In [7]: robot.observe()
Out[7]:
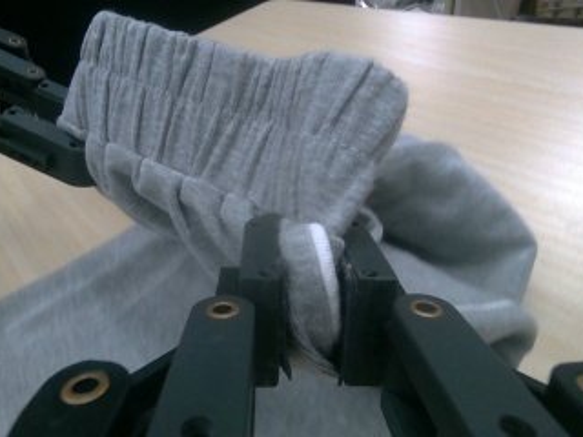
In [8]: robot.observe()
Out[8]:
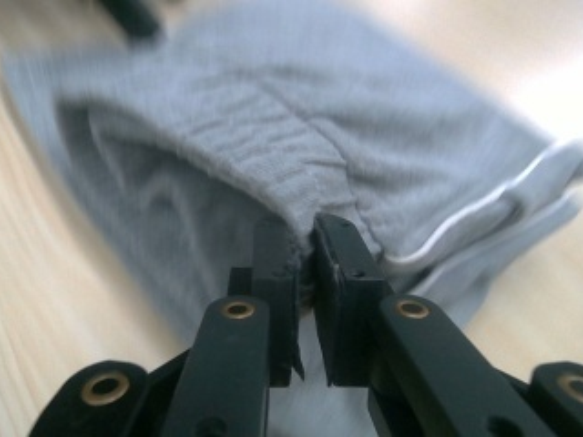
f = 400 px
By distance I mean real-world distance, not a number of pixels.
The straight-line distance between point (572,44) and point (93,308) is 41.5 centimeters.
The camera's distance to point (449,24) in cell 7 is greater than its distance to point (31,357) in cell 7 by 22.0 centimeters.
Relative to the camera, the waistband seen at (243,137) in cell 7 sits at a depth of 12.1 centimeters.
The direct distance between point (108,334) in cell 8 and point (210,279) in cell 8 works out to 4.4 centimeters.
